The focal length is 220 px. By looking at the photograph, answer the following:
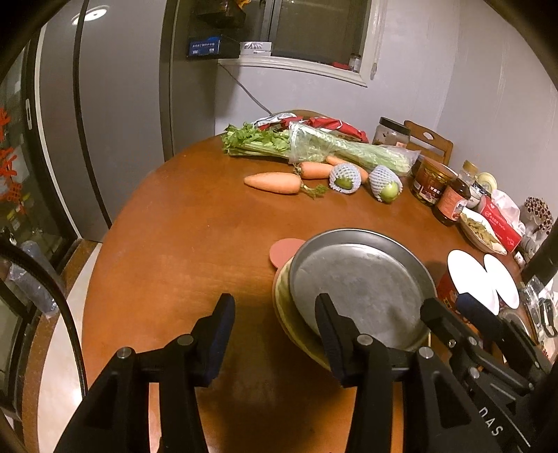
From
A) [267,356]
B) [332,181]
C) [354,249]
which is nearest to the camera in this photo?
[267,356]

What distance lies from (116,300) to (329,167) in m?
0.389

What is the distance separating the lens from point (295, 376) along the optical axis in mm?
149

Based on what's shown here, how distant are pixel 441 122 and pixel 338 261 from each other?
162.1 centimetres

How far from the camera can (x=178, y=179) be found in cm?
33.2

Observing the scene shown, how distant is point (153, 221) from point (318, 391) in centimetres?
27.1

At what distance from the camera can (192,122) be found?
0.871 meters

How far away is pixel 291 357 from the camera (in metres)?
0.161

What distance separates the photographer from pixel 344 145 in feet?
1.196

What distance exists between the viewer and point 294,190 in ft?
1.055

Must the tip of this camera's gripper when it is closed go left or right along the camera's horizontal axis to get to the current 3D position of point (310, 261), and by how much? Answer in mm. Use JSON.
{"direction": "right", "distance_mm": 33}

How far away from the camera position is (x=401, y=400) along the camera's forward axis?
131mm

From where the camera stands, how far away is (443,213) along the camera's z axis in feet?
1.162

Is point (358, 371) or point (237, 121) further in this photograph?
point (237, 121)

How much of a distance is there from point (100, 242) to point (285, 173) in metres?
1.432

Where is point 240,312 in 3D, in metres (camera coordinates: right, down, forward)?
(-0.033, 0.062, 0.185)

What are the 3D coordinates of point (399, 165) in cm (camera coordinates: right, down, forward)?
(26.2, -16.8, 38.4)

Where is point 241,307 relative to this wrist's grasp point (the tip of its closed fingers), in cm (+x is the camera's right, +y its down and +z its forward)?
(-3.2, 2.3, 5.8)

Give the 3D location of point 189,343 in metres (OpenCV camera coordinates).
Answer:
(-0.035, 0.039, 0.073)

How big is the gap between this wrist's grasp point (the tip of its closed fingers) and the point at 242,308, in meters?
0.070

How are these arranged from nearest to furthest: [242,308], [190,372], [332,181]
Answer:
1. [190,372]
2. [242,308]
3. [332,181]

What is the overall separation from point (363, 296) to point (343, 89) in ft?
4.433

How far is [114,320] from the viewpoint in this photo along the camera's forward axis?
151 mm

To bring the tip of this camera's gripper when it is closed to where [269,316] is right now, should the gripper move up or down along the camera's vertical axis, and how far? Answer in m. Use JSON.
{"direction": "down", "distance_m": 0.031}

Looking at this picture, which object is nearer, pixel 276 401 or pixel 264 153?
pixel 276 401

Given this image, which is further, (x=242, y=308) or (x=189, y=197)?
(x=189, y=197)

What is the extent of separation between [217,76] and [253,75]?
8.62 inches
